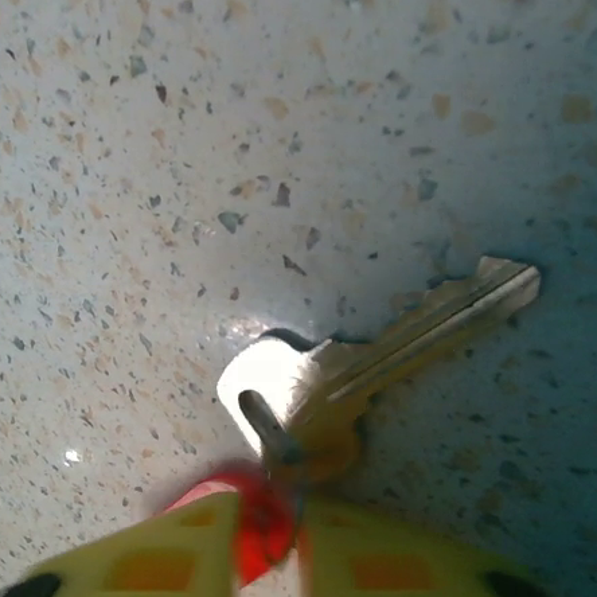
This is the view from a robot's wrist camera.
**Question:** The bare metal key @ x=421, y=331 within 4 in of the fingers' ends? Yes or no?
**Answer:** yes

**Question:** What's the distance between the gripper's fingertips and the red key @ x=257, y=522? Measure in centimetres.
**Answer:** Roughly 0.2 cm.

